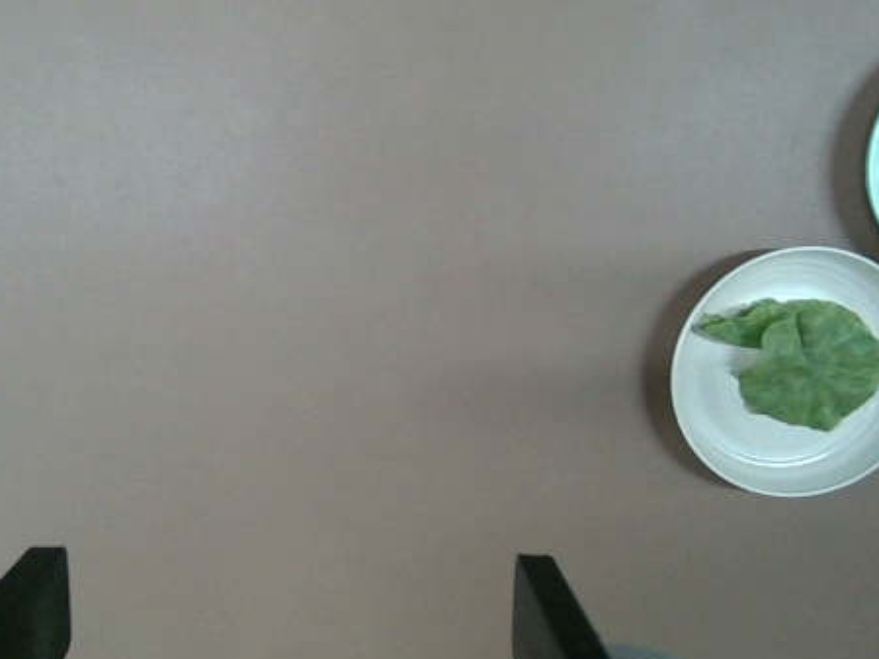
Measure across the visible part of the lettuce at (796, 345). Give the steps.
True span: about 11.3 cm
Opposite edges: (769, 299), (841, 420)
Span in the image = sqrt((841 - 769)^2 + (420 - 299)^2) = 141 px
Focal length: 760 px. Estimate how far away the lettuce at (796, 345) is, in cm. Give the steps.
Distance = focal length * true span / span in the image = 760 * 11.3 / 141 = 60.9 cm
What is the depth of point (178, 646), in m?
0.660
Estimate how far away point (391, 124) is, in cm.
58.9
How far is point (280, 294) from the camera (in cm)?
61.2
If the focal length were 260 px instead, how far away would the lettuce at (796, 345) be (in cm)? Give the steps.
Distance = focal length * true span / span in the image = 260 * 11.3 / 141 = 20.8 cm
